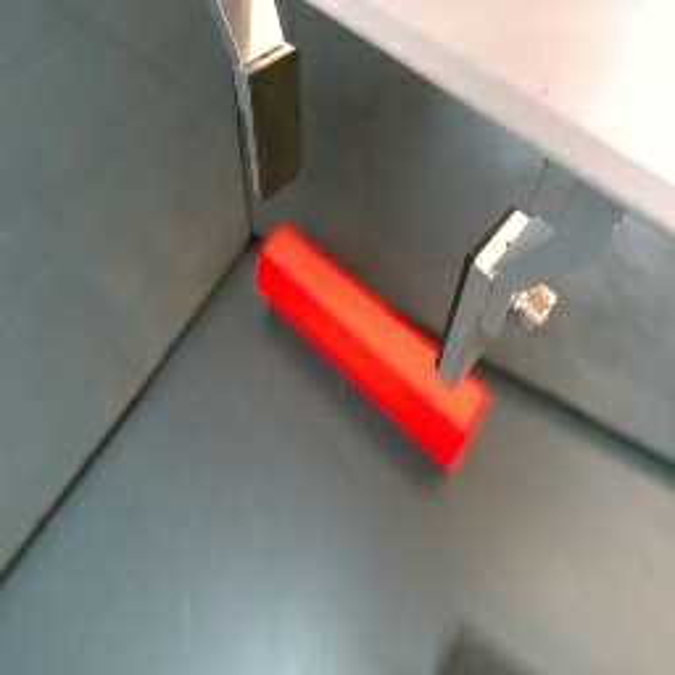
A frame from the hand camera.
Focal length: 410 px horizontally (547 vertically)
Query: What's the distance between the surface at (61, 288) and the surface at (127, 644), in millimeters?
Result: Approximately 146 millimeters.
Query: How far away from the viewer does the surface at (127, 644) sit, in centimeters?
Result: Approximately 19.9 centimeters.
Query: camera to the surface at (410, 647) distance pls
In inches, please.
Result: Approximately 7.6 inches.
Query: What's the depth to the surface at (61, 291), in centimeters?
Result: Approximately 23.0 centimeters.
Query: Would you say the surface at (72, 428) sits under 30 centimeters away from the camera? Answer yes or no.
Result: Yes.
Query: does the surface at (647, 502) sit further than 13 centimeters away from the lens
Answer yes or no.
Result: Yes.
